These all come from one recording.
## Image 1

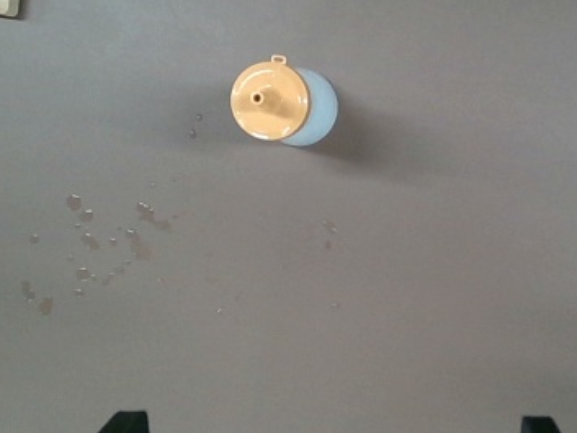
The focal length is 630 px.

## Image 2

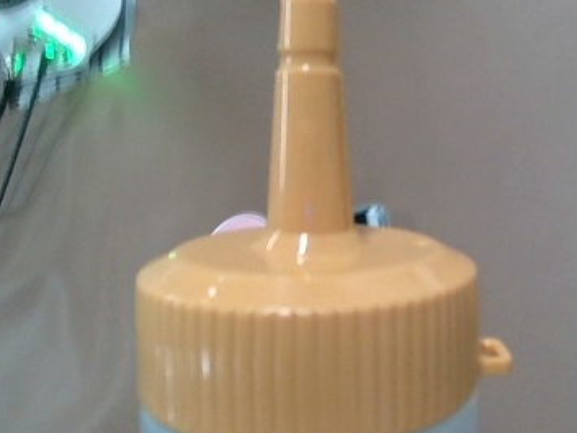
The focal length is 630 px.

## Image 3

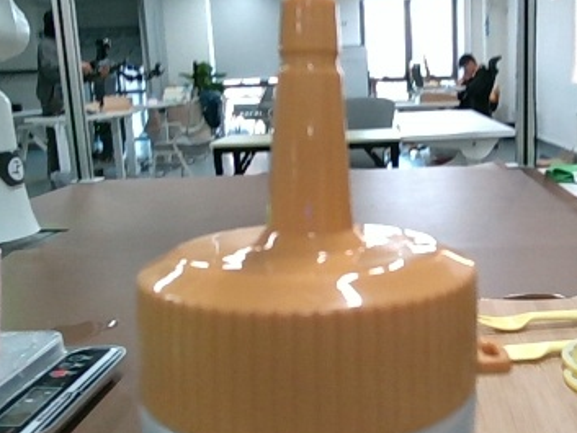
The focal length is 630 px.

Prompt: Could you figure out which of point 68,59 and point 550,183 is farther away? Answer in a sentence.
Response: That would be point 68,59.

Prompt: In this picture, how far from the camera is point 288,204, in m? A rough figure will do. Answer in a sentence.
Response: It's 0.10 m away.

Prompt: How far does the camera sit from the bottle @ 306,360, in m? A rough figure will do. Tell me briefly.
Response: 0.08 m, roughly.

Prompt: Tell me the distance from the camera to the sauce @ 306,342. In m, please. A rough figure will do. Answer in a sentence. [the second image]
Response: The depth is 0.08 m.

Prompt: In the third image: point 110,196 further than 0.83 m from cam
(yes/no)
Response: yes

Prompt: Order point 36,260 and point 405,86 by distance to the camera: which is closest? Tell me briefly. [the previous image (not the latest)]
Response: Point 405,86, by the look of it.

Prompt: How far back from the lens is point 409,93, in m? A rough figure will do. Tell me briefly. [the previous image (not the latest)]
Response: Around 0.69 m.

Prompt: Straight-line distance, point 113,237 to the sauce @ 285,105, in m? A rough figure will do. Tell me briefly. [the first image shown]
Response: 0.28 m

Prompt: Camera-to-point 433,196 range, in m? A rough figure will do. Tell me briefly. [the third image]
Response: Around 1.26 m.

